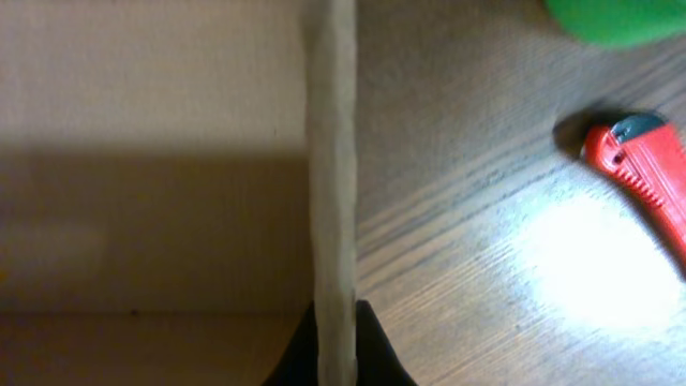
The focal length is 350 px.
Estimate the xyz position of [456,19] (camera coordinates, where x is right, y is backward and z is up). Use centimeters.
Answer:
(5.3, -16.4, 8.2)

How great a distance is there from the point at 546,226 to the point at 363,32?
0.138 m

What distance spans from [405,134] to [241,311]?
0.115m

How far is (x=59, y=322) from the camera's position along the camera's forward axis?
0.155 m

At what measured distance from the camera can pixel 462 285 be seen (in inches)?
7.40

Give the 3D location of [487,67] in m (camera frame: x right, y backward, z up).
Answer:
(0.069, -0.169, 0.062)

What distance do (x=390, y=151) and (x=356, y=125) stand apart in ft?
0.070

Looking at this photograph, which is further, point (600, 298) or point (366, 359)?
point (600, 298)

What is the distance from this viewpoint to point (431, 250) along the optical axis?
0.183m

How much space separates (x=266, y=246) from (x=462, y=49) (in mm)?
130

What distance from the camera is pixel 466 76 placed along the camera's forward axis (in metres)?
0.169

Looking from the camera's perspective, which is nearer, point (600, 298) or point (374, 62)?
point (374, 62)

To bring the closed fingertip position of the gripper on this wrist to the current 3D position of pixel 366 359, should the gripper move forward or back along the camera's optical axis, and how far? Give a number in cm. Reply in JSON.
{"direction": "back", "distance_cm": 3.3}

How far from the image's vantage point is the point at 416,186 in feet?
0.579

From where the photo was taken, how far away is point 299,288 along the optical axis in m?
0.160

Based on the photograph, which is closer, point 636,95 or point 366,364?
point 366,364

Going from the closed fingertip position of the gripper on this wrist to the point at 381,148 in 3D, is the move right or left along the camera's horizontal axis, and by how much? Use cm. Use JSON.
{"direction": "right", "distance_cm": 1.9}

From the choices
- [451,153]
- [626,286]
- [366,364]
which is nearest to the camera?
[366,364]

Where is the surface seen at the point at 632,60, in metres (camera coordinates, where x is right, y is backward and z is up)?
(0.145, -0.173, 0.067)

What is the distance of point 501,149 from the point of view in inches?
6.94

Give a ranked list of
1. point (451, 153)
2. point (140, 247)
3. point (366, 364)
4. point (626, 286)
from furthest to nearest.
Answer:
point (626, 286)
point (451, 153)
point (140, 247)
point (366, 364)

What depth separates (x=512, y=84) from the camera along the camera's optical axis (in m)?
0.171

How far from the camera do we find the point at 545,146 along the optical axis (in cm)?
17.8

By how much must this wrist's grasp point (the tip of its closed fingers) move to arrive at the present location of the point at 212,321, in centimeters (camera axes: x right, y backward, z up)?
(-6.0, -6.5, -2.5)

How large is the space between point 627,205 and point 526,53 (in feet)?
0.331

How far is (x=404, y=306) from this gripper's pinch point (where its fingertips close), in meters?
0.102

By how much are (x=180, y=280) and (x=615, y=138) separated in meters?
0.214
